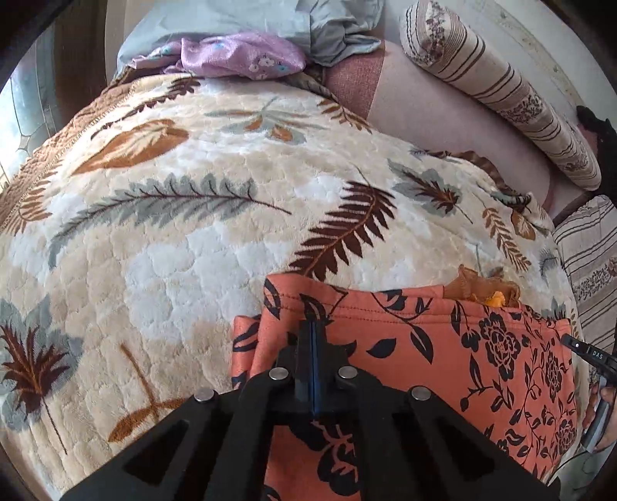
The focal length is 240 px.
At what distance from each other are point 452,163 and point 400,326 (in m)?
0.45

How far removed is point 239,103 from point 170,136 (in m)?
0.14

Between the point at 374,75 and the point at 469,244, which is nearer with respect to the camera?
the point at 469,244

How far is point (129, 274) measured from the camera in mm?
139

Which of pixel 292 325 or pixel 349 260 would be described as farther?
pixel 349 260

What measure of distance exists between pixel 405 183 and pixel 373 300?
0.22 meters

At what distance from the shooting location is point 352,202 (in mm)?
240

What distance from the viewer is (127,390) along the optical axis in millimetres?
97

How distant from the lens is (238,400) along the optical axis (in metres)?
0.07

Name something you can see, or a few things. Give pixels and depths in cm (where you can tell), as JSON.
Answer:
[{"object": "window", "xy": [23, 115]}, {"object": "cream plush blanket", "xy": [201, 246], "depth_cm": 16.9}, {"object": "striped bolster", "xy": [497, 89]}]

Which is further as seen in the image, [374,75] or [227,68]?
[374,75]

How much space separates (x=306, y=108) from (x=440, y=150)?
305 millimetres

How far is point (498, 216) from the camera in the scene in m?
0.35

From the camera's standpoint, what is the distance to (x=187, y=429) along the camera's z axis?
0.05m

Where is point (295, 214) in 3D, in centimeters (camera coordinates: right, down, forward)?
(-1.1, -4.5, 21.1)

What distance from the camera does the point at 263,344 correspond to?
0.387 ft

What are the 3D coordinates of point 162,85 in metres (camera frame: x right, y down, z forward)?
(-0.272, -0.335, 0.283)

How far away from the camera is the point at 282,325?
123 millimetres
